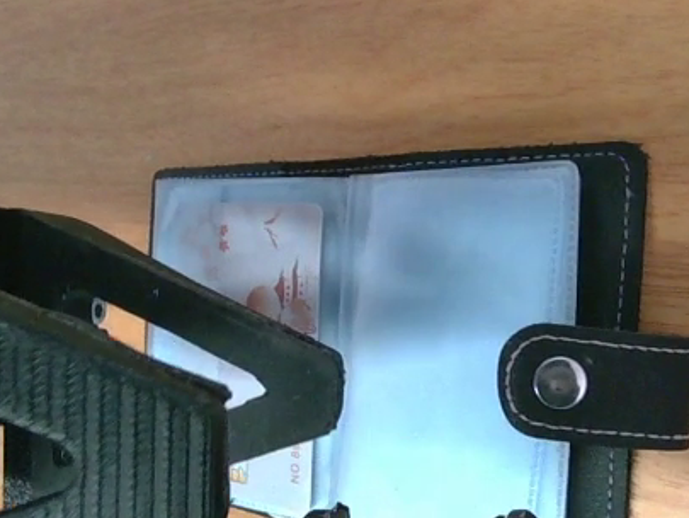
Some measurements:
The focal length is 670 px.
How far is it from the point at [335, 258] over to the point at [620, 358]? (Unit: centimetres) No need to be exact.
Approximately 8 cm.

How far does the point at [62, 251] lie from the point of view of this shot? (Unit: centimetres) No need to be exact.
The depth is 14 cm.

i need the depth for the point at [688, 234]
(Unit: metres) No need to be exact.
Somewhere near 0.13 m.

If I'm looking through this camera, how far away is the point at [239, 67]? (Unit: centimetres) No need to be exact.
21 cm.

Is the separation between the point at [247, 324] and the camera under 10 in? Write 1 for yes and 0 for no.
1

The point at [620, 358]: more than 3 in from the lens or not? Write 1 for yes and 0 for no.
1

